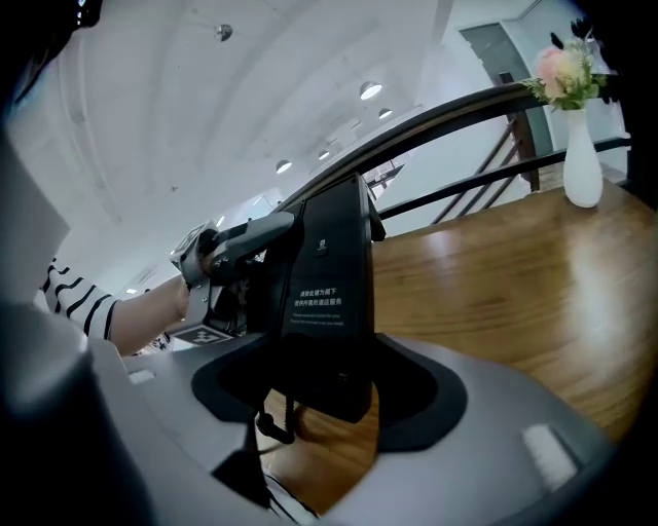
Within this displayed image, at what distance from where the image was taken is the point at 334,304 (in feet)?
0.346

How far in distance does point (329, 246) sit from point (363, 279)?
38 mm

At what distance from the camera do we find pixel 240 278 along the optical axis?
0.518 ft

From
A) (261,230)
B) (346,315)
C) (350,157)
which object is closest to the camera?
(346,315)

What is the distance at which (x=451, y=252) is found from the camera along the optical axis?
406mm

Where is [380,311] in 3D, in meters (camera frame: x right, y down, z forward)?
(0.160, 0.152, 0.437)

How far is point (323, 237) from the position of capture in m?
0.126

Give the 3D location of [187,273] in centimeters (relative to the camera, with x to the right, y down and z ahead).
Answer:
(-15.6, 1.5, 13.9)

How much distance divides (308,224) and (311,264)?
0.039m

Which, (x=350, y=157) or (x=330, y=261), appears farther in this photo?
(x=350, y=157)

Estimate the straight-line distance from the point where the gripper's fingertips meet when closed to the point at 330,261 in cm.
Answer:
5.4

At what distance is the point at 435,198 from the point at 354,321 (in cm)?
72.2

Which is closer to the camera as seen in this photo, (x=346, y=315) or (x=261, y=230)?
(x=346, y=315)

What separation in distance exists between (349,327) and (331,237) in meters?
0.068

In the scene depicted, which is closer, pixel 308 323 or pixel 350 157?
pixel 308 323

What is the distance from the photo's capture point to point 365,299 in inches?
3.90

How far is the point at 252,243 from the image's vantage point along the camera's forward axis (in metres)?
0.151

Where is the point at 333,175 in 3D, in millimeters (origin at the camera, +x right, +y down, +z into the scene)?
(30, -407, 684)

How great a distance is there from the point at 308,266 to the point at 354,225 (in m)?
0.048

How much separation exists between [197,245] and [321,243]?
0.147m

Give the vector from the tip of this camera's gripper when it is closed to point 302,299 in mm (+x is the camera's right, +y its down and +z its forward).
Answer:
(-12, -23, 10)

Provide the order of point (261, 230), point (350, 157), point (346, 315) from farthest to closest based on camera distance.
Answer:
point (350, 157) → point (261, 230) → point (346, 315)

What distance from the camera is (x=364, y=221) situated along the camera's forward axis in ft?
0.382

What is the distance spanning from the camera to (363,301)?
3.89 inches

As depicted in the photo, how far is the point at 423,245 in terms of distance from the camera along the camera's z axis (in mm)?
519

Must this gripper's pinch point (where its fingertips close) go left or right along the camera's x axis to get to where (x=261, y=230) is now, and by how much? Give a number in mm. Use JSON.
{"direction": "left", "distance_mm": 60}
